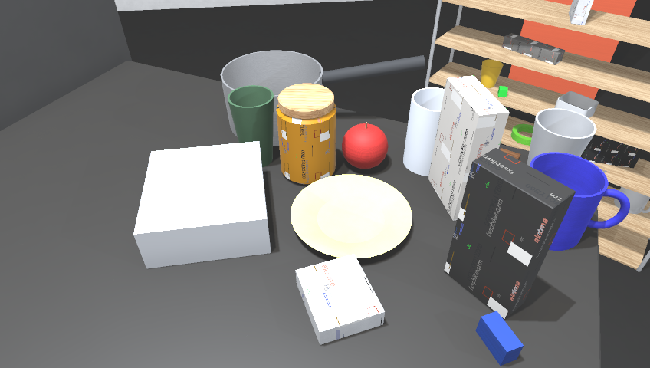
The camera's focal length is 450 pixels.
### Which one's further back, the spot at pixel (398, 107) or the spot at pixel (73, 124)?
The spot at pixel (398, 107)

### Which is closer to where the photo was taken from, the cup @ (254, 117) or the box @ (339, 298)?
The box

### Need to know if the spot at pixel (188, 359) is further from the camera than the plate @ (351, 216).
No

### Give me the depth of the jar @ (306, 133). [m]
0.614 m

